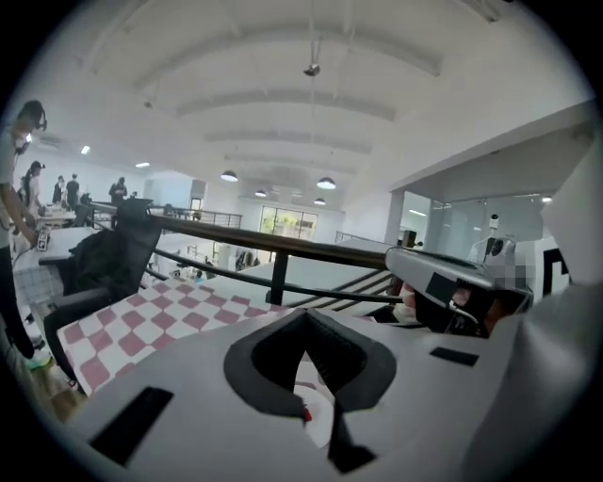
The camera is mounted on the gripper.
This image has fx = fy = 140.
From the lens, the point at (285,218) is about 5.44 m away.
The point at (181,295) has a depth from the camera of 0.45 m.
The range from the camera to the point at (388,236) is 2.84 m.
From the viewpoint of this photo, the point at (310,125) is 2.85 m away.
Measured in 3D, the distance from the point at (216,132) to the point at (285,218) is 3.68 m.
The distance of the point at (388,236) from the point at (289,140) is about 3.57 m.
